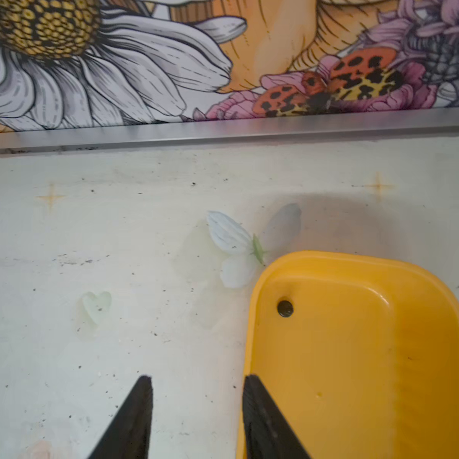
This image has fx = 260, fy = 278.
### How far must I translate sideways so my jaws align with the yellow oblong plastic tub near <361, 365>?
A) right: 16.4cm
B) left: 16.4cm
A

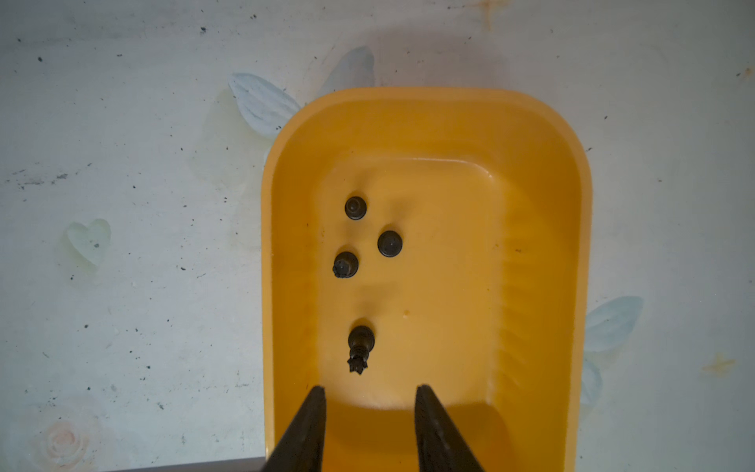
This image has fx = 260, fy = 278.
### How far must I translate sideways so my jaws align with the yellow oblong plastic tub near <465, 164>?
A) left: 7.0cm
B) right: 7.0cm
B

